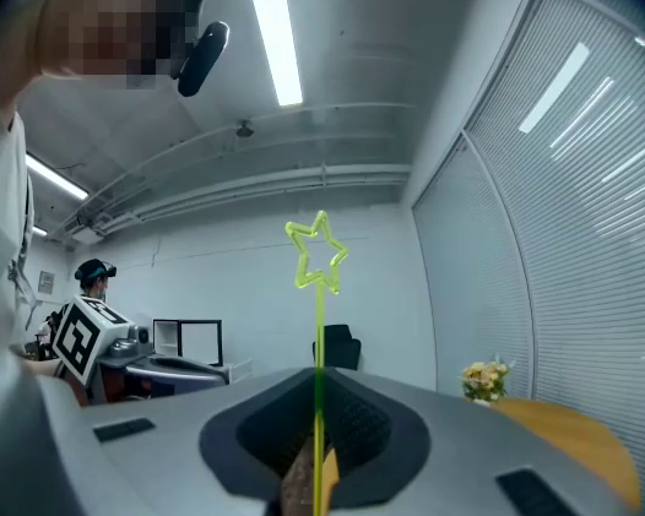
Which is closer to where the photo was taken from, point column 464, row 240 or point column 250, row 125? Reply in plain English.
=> Point column 464, row 240, it seems.
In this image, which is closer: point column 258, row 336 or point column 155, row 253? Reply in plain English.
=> point column 258, row 336
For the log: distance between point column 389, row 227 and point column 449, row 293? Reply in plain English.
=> I'd say 3.7 feet.
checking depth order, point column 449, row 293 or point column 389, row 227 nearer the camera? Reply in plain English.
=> Going with point column 449, row 293.
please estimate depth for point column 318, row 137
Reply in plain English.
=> Approximately 6.8 feet.
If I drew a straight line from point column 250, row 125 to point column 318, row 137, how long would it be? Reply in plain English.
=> Around 2.8 feet, point to point.
